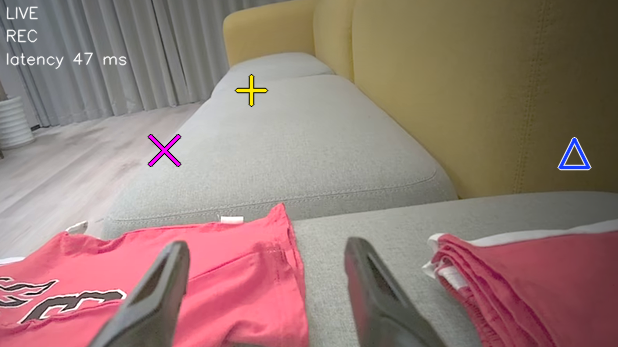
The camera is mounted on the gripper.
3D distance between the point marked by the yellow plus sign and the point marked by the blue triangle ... 1.0 m.
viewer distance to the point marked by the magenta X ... 0.8 m.
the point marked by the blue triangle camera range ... 0.5 m.
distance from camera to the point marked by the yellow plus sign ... 1.3 m.
